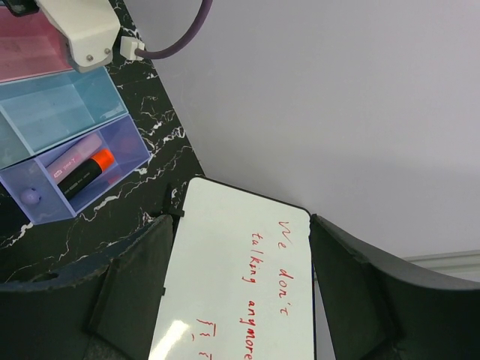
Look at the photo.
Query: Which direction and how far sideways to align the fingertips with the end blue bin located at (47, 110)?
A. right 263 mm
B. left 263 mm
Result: B.
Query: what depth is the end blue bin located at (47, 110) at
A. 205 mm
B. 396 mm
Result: B.
